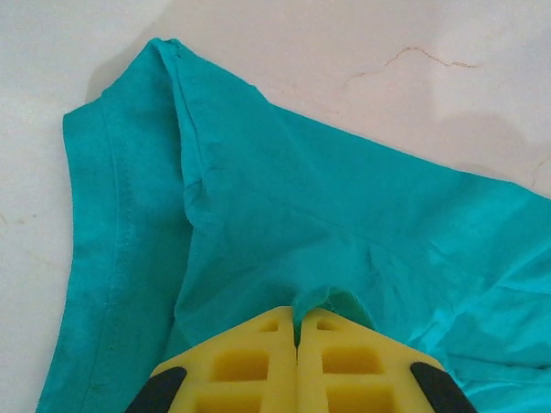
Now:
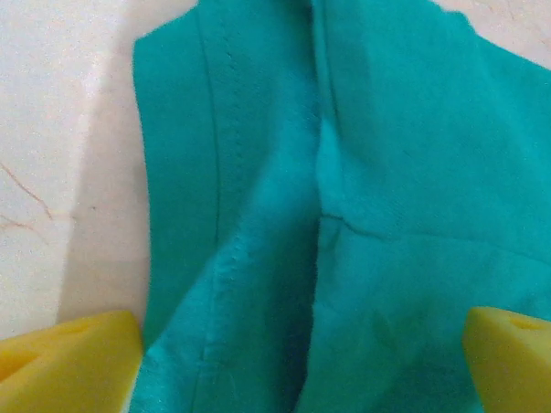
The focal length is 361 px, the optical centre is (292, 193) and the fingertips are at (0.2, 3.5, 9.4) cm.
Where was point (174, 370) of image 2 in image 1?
[90, 308]
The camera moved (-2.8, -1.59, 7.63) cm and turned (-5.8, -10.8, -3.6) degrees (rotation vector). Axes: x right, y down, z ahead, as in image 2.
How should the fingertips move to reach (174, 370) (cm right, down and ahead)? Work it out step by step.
Same point in image 1: (90, 308)
Lens distortion: small
With the camera's turn undone = (90, 308) rotated by (5.8, 10.8, 3.6) degrees = (170, 252)
Parallax in y = 252 - 370 = -118 px
Pixels from centre = 252 - 193 = 59 px
Depth = (focal length * move down - pixels from centre * move ahead) / parallax = (361 * (-1.59) - 59 * 7.63) / (-118) = (-573.99 - 450.17) / (-118) = -1024.16 / (-118) = 8.7 cm
Right of the camera = (x - centre x) * depth / focal length = (174 - 292) * 8.7 / 361 = -2.8 cm
Down from the camera = (y - centre y) * depth / focal length = (370 - 193) * 8.7 / 361 = 4.3 cm
From the fingertips = (right, down, depth) - fingertips = (-2.8, 4.3, 8.7) - (0.2, 3.5, 9.4) = (-3.0, 0.8, -0.7) cm
Would the fingertips close on that exact spot? maybe
